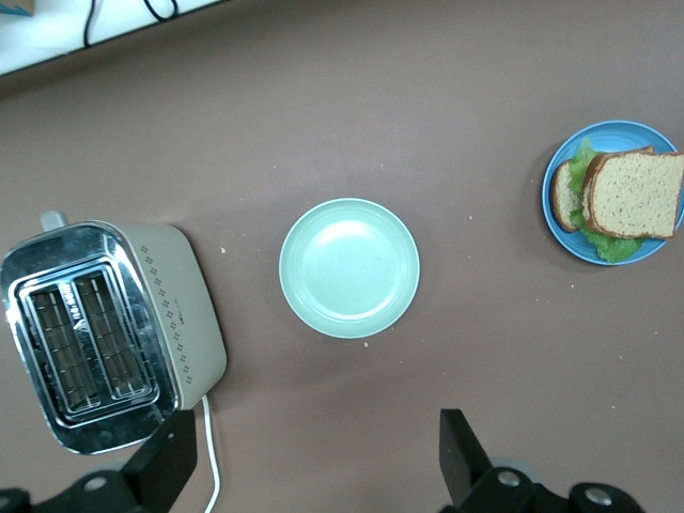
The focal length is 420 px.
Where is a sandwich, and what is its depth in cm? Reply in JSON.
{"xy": [635, 192], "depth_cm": 52.7}
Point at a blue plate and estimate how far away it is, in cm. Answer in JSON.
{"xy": [615, 129], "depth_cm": 57.7}
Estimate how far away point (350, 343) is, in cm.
61.8
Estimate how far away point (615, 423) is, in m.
0.610
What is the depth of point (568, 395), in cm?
61.1
